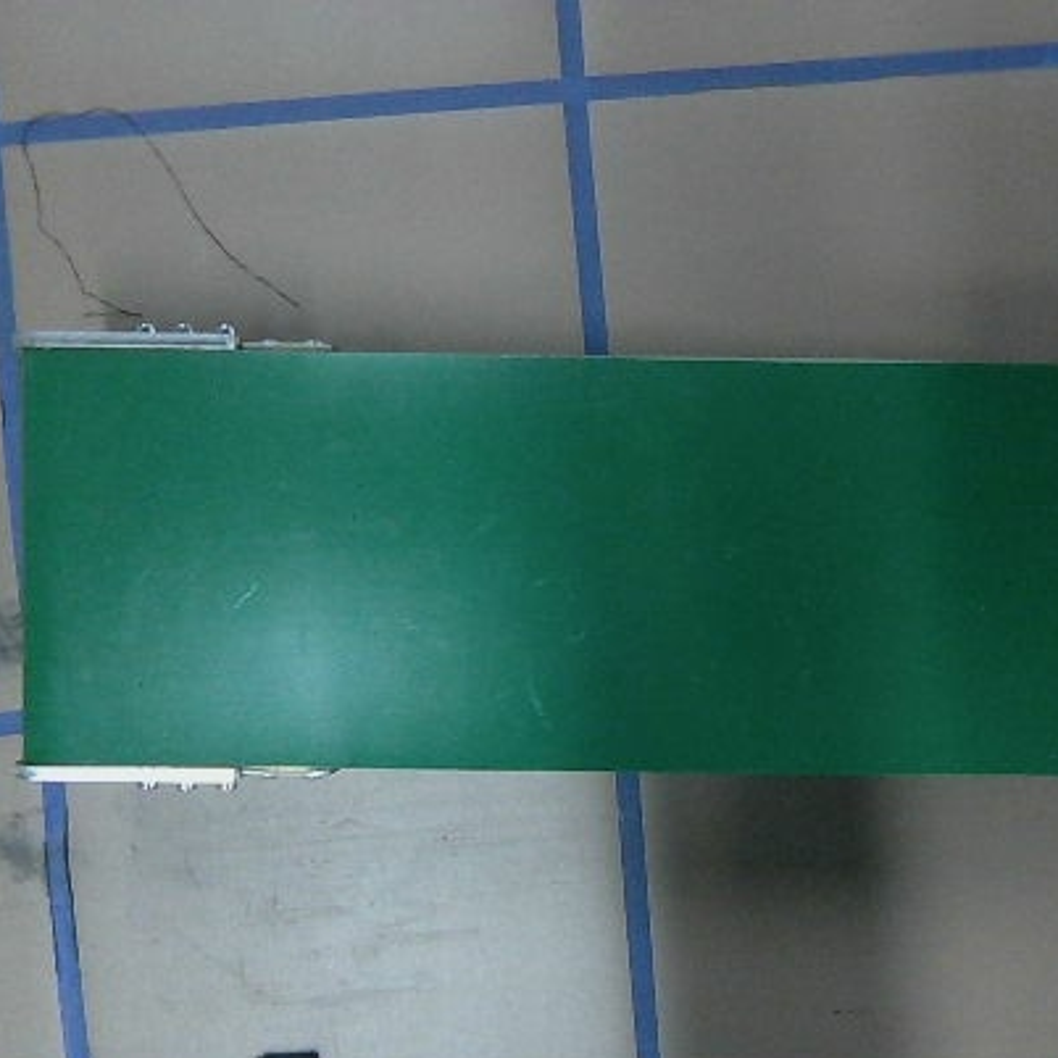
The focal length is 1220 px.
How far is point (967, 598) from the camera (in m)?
0.447
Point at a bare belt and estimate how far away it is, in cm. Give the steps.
Location: (717, 564)
Edges: (723, 773), (726, 363)
Size in the image = sqrt((726 - 723)^2 + (773 - 363)^2) = 410 px
Actual size ≈ 15.0 cm
Distance = focal length * actual size / size in the image = 1220 * 15.0 / 410 = 44.6 cm
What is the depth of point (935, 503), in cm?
44.6
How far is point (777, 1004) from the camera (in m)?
0.522
